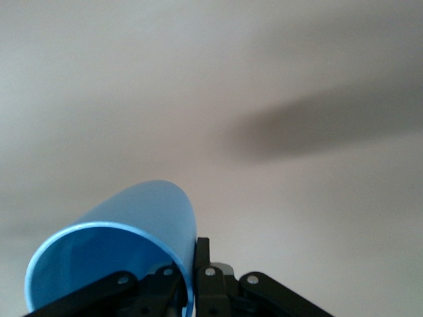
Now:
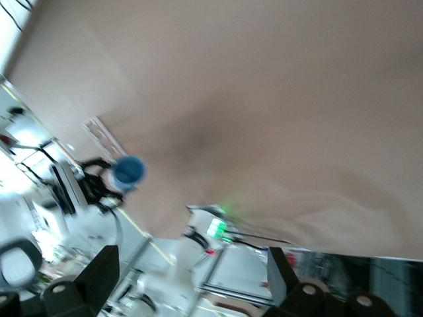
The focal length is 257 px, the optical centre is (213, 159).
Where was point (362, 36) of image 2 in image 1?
[324, 149]
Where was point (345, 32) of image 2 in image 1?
[303, 140]
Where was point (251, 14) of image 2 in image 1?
[170, 87]
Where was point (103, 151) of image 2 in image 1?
out of view
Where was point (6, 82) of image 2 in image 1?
out of view
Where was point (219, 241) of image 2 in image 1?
out of view
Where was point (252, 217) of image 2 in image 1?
out of view
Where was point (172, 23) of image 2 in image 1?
[31, 70]
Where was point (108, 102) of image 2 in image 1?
out of view
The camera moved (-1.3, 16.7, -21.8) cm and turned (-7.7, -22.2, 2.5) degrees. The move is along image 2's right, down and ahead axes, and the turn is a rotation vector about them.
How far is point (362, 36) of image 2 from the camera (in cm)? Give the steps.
Match in image 1: (324, 149)
Lens distortion: small
Without the rotation = (324, 149) rotated by (7.7, 22.2, -2.5) degrees = (478, 96)
Disparity in x = 478 − 362 = 116 px
Pixels from centre = 478 − 213 = 265 px
Depth = (focal length × move right − pixels from centre × move ahead) / disparity = (257 × (-1.3) − 265 × (-21.8)) / 116 = (-334.1 − (-5777)) / 116 = 5442.9 / 116 = 46.9 cm
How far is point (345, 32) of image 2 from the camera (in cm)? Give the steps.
Match in image 1: (303, 140)
Lens distortion: small
Without the rotation = (303, 140) rotated by (7.7, 22.2, -2.5) degrees = (443, 87)
Disparity in x = 443 − 345 = 98 px
Pixels from centre = 443 − 213 = 230 px
Depth = (focal length × move right − pixels from centre × move ahead) / disparity = (257 × (-1.3) − 230 × (-21.8)) / 98 = (-334.1 − (-5014)) / 98 = 4679.9 / 98 = 47.8 cm
